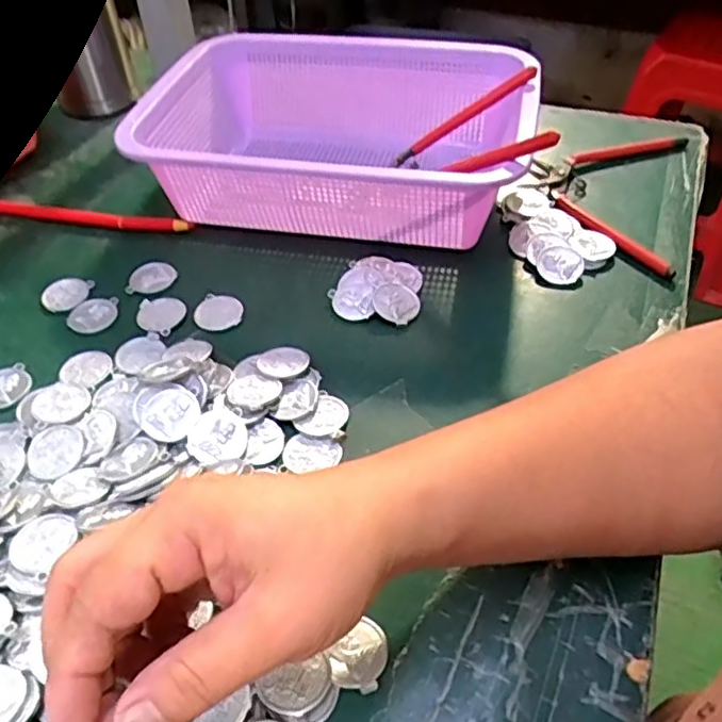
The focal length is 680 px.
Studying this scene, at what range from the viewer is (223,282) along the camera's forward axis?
0.439 m

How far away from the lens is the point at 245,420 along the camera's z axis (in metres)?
0.348

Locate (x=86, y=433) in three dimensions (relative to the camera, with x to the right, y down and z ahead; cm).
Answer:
(-14.1, 3.8, 34.9)

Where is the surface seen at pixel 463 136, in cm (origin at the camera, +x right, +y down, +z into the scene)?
(8.1, -17.6, 53.3)

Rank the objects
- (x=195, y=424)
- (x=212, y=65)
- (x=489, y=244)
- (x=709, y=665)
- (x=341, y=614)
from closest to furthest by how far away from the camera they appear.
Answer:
(x=341, y=614) < (x=195, y=424) < (x=489, y=244) < (x=212, y=65) < (x=709, y=665)

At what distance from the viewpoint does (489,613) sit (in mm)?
287

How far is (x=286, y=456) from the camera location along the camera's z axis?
344mm

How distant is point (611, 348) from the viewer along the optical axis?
39.3 centimetres

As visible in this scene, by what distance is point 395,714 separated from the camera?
26.2cm

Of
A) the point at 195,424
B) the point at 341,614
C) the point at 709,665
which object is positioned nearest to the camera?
the point at 341,614

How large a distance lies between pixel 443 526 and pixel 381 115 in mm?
403

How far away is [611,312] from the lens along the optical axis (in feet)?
1.348

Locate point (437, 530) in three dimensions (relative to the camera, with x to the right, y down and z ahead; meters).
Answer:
(0.026, 0.058, 0.232)

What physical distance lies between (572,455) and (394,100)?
375 mm

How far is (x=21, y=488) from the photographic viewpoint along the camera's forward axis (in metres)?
0.333

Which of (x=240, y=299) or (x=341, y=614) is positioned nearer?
(x=341, y=614)

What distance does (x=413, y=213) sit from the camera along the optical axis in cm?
42.6

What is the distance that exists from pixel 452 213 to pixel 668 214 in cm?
16.8

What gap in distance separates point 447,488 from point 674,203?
35.9 cm

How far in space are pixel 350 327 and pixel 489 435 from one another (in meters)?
0.173

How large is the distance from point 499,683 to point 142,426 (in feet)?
0.675

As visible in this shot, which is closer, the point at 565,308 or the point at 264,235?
the point at 565,308

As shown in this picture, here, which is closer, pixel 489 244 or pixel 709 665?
pixel 489 244
